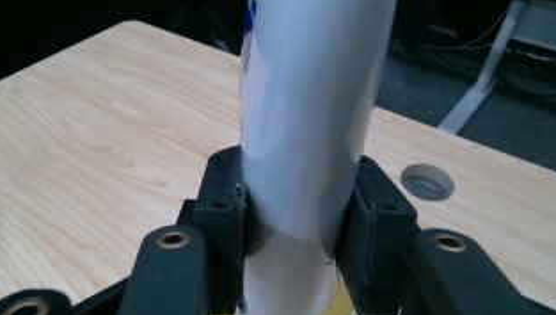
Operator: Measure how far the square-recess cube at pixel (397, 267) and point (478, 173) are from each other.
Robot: I'd need a view that shows the square-recess cube, and this one doesn't.
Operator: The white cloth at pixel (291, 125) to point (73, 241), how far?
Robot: I'd need a view that shows the white cloth, and this one doesn't.
Operator: Estimate how far from the lens point (427, 0) is.
Robot: Point (427, 0) lies at roughly 1.464 meters from the camera.
Operator: How far into the scene is point (350, 212), counting from the camera?
Robot: Point (350, 212) has a depth from the camera of 0.086 meters.
Operator: Where in the image can you see the tube?
Robot: (311, 114)
